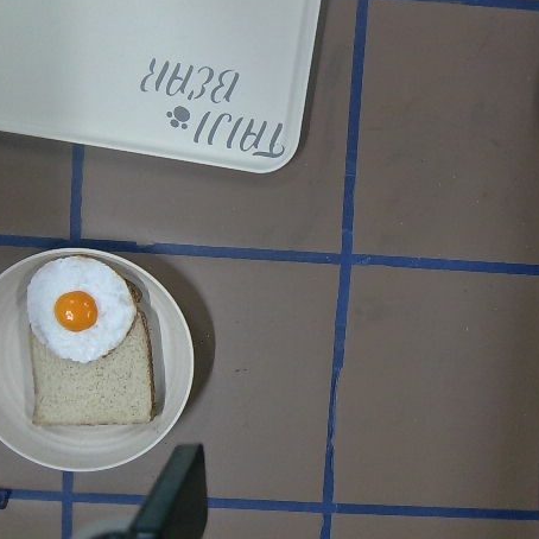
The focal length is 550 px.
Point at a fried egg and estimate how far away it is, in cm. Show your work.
Pixel: (82, 310)
Edges: (37, 271), (119, 342)
Size in pixels = sqrt((119 - 37)**2 + (342 - 271)**2) = 108 px
Real size ~ 9.4 cm
Distance = focal length * real size / size in pixels = 550 * 9.4 / 108 = 47.9 cm
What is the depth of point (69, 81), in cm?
48.5
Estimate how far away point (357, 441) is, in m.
0.52
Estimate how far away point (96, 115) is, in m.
0.49
